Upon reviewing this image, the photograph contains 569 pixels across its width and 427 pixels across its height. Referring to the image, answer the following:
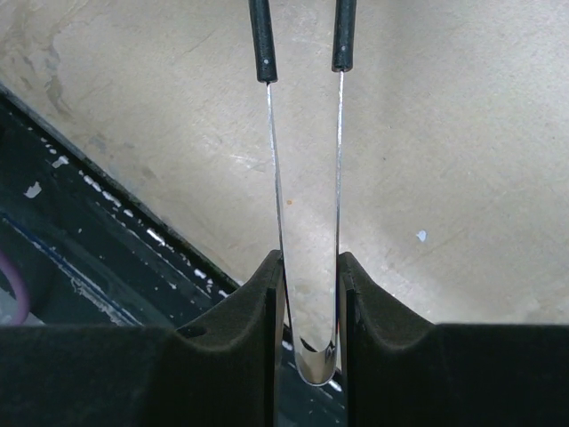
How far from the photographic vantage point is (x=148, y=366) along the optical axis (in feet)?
0.12

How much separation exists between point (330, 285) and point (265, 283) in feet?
0.40

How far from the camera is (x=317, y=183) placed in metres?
0.21

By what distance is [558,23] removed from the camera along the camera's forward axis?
163 millimetres

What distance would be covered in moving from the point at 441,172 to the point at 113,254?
0.667 ft

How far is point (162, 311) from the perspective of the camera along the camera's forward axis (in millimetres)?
252

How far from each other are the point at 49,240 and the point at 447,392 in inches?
10.97

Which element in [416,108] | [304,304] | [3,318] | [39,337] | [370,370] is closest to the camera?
[39,337]

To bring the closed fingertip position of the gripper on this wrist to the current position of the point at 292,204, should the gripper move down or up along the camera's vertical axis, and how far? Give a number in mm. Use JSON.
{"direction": "up", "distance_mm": 23}

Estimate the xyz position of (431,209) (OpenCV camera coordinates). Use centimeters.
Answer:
(7.8, -0.2, 19.7)

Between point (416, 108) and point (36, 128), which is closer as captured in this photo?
point (416, 108)

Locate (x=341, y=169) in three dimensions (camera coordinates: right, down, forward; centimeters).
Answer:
(3.1, -2.3, 20.4)

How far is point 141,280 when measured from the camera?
25.1 centimetres

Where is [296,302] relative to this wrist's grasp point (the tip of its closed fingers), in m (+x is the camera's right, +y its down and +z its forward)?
(-0.004, 0.036, 0.081)

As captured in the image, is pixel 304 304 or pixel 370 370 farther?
pixel 304 304

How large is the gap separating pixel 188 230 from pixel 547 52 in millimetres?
210

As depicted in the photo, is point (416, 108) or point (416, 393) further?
point (416, 108)

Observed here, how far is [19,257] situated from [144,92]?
14.4cm

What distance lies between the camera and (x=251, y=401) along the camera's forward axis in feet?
0.24

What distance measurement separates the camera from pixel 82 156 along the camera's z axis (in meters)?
0.24

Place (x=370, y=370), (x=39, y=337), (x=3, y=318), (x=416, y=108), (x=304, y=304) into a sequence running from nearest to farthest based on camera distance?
1. (x=39, y=337)
2. (x=370, y=370)
3. (x=416, y=108)
4. (x=304, y=304)
5. (x=3, y=318)

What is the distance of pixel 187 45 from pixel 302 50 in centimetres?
6.4

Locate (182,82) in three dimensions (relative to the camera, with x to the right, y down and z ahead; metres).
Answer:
(-0.055, -0.072, 0.217)

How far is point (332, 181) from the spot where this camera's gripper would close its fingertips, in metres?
0.07

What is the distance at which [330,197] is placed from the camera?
21.0 cm

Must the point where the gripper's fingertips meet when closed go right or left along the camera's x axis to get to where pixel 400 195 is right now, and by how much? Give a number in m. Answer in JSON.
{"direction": "right", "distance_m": 0.050}

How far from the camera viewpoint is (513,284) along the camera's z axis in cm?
19.4
